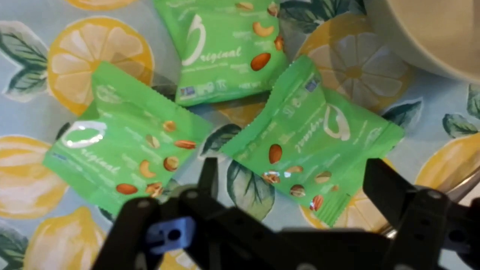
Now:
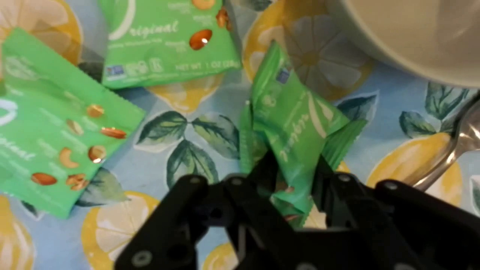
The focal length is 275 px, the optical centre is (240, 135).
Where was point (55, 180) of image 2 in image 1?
[136, 190]
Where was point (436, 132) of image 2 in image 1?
[478, 131]
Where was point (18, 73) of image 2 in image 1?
[108, 98]
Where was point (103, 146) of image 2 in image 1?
[176, 156]
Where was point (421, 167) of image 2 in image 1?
[464, 163]
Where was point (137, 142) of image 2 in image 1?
[201, 153]
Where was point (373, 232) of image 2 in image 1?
on the gripper
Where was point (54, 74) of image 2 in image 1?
[136, 97]
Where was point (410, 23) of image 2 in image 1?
[448, 34]
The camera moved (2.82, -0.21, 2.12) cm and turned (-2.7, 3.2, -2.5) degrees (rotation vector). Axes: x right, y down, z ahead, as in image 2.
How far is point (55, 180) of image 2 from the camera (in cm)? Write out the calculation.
Same point in image 1: (136, 190)
Lens distortion: small
Without the rotation = (136, 190) rotated by (2.7, -3.2, 2.5) degrees = (117, 173)
Disparity in x = 117 - 55 = 62 px
Pixels from centre = 117 - 240 = -123 px
Depth = (focal length · move right - pixels from centre · move ahead) / disparity = (275 · 2.82 - (-123) · 2.12) / 62 = (775.5 - (-260.76)) / 62 = 1036.26 / 62 = 16.7 cm
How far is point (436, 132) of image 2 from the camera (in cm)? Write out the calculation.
Same point in image 1: (478, 131)
Lens distortion: small
Without the rotation = (478, 131) rotated by (2.7, -3.2, 2.5) degrees = (453, 128)
Disparity in x = 453 - 436 = 17 px
Pixels from centre = 453 - 240 = 213 px
Depth = (focal length · move right - pixels from centre · move ahead) / disparity = (275 · 2.82 - 213 · 2.12) / 17 = (775.5 - 451.56) / 17 = 323.94 / 17 = 19.1 cm
